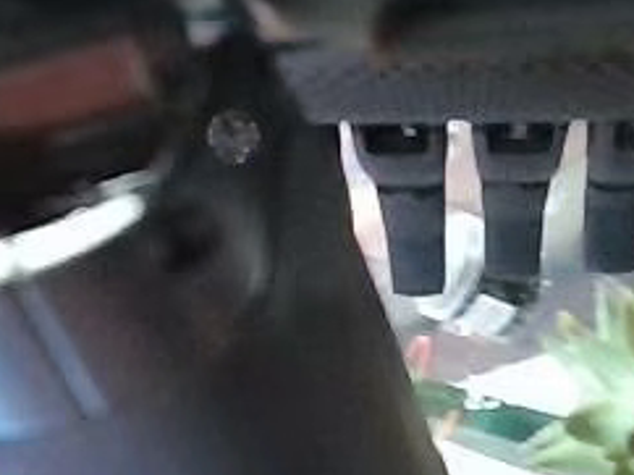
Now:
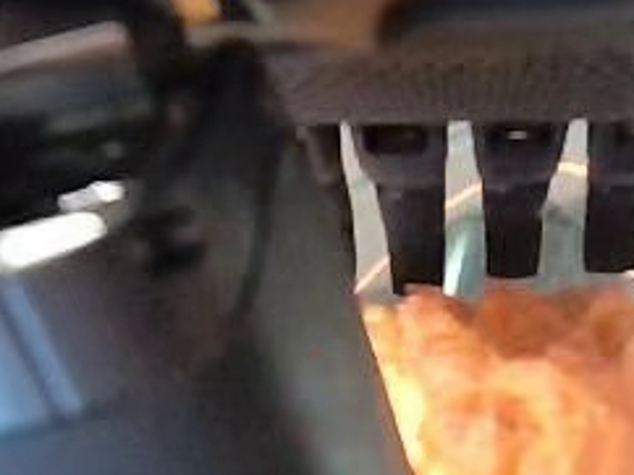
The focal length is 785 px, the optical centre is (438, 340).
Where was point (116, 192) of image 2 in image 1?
moved
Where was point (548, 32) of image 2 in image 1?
on the gripper
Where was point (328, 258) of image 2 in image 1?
on the gripper
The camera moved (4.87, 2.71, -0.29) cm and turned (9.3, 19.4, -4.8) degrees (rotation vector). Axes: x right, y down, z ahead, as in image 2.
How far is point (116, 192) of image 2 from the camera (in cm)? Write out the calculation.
Match in image 1: it moved, so can't triangulate
Depth by eye ≈ 5.2 cm
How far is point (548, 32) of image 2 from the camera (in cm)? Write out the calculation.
Match in image 1: it moves with the camera, so can't triangulate
Depth by eye ≈ 5.9 cm
